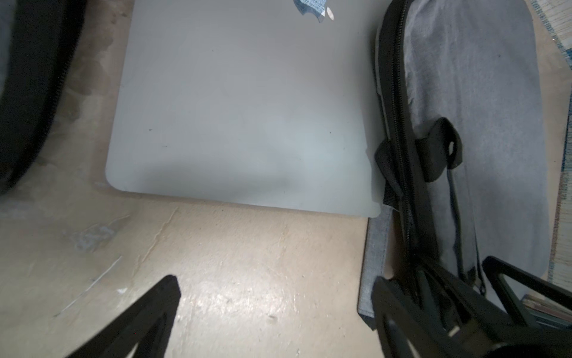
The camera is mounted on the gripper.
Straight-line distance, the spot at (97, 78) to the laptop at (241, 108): 8 centimeters.
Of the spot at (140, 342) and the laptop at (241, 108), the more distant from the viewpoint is the laptop at (241, 108).
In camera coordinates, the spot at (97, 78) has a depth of 11 centimeters.
